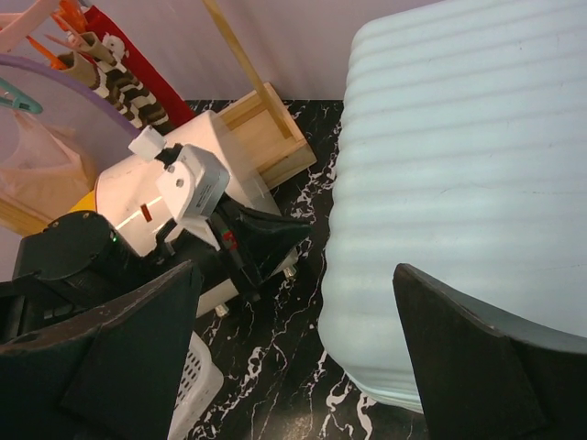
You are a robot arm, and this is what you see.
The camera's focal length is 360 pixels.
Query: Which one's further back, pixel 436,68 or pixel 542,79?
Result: pixel 436,68
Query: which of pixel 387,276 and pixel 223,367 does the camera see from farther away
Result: pixel 223,367
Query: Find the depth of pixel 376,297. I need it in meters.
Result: roughly 0.244 m
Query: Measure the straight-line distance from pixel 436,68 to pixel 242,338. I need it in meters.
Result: roughly 0.440 m
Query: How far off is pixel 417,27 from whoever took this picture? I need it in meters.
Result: roughly 0.369 m
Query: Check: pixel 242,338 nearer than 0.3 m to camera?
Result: no
